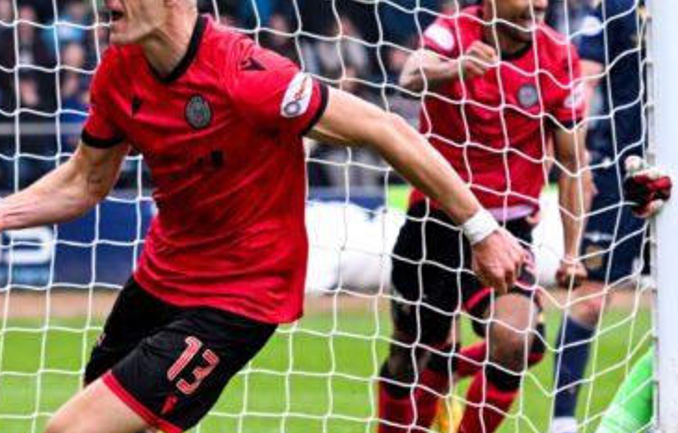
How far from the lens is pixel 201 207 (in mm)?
11080

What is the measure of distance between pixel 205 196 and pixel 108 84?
0.43 meters

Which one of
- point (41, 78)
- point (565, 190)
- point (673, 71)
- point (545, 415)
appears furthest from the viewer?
point (41, 78)

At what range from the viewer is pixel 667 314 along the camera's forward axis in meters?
12.9

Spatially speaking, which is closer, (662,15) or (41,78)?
(662,15)

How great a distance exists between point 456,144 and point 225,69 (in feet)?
18.2

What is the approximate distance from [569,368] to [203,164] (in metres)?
7.80

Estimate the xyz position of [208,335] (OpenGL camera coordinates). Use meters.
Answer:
(-0.33, -0.31, -10.84)

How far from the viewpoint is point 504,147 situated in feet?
53.7

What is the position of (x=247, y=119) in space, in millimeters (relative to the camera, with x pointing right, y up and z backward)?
(-233, 248, -10809)

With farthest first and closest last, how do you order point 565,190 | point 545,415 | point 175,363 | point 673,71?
point 545,415
point 565,190
point 673,71
point 175,363

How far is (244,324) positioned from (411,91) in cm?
503

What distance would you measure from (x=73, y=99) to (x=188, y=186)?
84.2ft

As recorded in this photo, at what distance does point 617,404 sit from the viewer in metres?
13.4

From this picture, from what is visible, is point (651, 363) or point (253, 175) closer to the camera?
point (253, 175)

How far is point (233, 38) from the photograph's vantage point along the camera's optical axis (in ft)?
36.2

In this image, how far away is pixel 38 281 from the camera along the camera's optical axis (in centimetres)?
3735

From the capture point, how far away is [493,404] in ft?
53.7

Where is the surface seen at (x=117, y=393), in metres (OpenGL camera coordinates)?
(-0.56, -0.45, -10.62)

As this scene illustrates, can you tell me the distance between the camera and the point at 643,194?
1268 centimetres

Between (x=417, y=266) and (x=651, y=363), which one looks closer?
(x=651, y=363)

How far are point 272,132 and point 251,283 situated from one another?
41 cm

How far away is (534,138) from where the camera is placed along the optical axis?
16.8m
